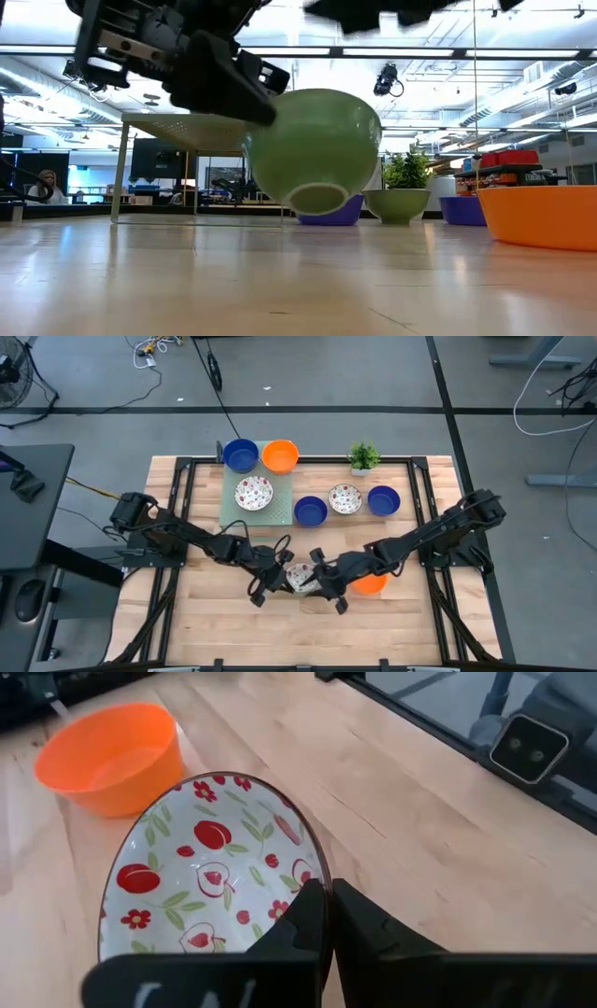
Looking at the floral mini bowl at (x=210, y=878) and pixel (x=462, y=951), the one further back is pixel (x=462, y=951).
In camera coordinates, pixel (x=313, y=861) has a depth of 11 centimeters.
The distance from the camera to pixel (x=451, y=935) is 19 centimeters.
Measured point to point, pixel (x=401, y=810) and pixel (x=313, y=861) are 16 centimeters apart.
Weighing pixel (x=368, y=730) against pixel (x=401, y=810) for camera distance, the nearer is pixel (x=401, y=810).
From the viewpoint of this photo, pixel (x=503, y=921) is 19 centimeters away.
